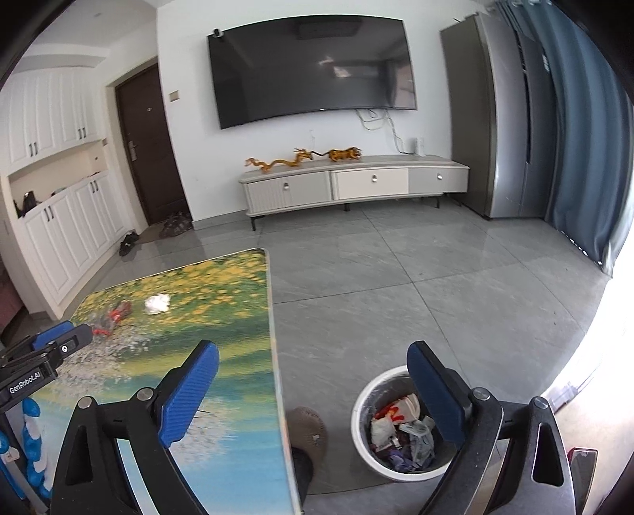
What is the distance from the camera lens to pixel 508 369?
0.612 meters

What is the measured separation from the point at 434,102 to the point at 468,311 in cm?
181.1

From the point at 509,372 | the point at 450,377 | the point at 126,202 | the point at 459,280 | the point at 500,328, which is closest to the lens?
the point at 450,377

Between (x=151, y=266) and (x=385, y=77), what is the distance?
2.351 metres

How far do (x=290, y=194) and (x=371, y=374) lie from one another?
52.29 inches

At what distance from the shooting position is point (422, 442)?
40.1 cm

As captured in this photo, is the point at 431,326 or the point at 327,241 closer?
the point at 431,326

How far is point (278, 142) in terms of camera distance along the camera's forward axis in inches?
66.12

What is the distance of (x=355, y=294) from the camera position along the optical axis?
3.514ft

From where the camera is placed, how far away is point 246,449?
19.3 centimetres

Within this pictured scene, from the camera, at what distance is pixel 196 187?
6.014ft

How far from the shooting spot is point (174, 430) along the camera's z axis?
0.204 ft

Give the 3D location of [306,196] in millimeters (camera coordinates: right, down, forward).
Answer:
(-40, -563, 1676)

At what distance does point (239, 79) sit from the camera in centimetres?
130.7

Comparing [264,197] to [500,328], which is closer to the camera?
[500,328]

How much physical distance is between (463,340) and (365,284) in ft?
1.684

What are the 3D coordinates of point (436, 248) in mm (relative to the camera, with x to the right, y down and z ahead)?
(724, -157, 1294)

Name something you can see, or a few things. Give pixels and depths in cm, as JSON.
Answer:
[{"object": "white trash bin", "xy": [363, 412], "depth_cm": 41.3}, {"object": "door", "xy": [152, 150], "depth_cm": 205.7}, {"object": "brown slipper", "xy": [307, 429], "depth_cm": 59.0}, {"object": "TV cabinet", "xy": [352, 184], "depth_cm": 164.4}, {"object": "paper", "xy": [158, 304], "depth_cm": 38.9}, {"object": "wrapper", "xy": [113, 314], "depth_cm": 36.8}]
